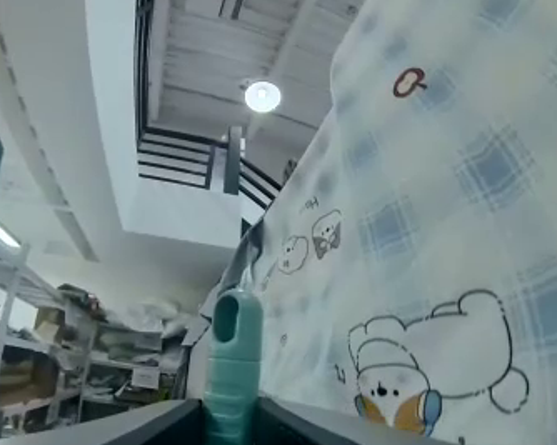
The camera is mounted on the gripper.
Prompt: Estimate depth: the point at <194, 109>.
[A] 7.62m
[B] 1.97m
[C] 1.00m
[D] 3.88m
Response: [D]

Prompt: Estimate depth: the point at <45, 284>.
[A] 1.82m
[B] 4.11m
[C] 2.74m
[D] 1.22m
Response: [D]

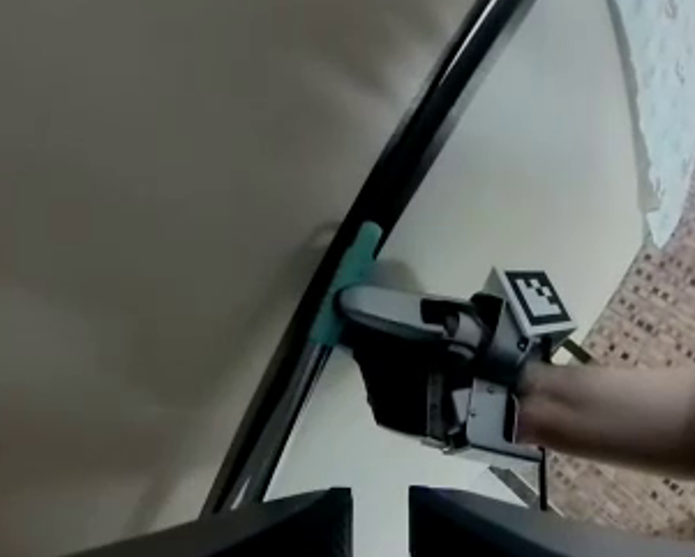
Prompt: Estimate depth: the point at <356, 407>.
[A] 0.69m
[B] 2.33m
[C] 1.27m
[D] 0.38m
Response: [D]

Prompt: Estimate depth: the point at <202, 290>.
[A] 0.50m
[B] 0.23m
[C] 0.11m
Response: [B]

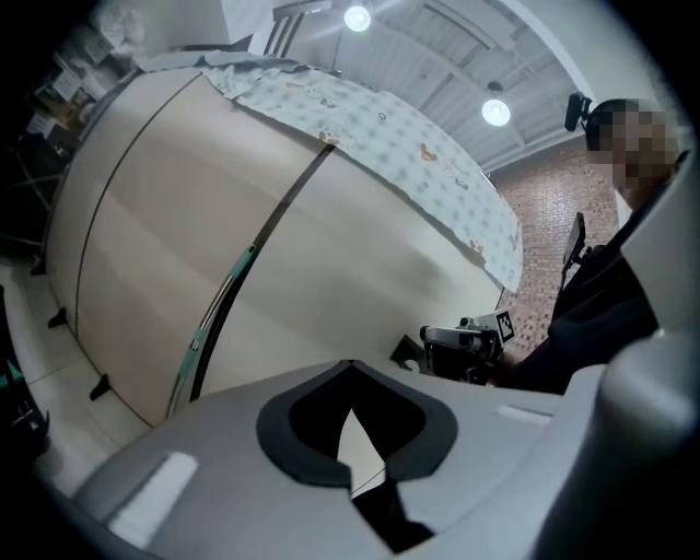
Prompt: Estimate depth: the point at <301, 255>.
[A] 0.42m
[B] 0.25m
[C] 0.15m
Response: [A]

Prompt: Estimate depth: the point at <450, 137>.
[A] 0.17m
[B] 0.84m
[C] 0.49m
[D] 0.29m
Response: [C]

